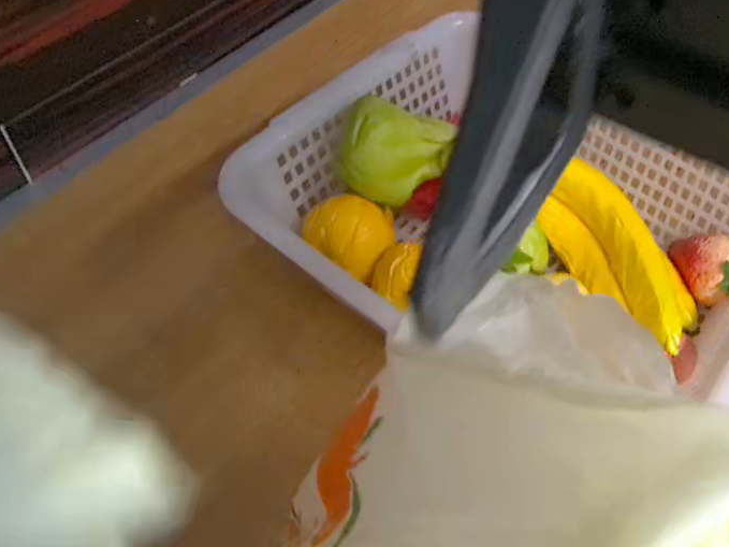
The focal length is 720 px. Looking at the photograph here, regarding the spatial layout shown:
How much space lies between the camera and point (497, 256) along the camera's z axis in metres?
0.127

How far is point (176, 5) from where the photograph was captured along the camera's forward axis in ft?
2.278

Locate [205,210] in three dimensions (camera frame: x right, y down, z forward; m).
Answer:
(-0.113, -0.048, 0.636)

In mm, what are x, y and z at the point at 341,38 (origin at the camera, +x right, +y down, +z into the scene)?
(-17, -218, 751)

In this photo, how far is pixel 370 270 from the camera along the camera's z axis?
52.6 cm

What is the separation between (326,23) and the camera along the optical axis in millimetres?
765

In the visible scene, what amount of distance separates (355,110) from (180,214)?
0.593ft

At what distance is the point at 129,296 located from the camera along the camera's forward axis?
1.954 ft

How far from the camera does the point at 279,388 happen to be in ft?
1.772

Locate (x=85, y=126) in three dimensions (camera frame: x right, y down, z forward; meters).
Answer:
(-0.212, -0.116, 0.693)

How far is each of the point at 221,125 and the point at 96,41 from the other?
4.10 inches

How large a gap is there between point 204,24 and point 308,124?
0.799 feet

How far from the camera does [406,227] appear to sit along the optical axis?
22.67 inches

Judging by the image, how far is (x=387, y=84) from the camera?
569 mm

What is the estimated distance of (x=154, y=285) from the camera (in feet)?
1.964
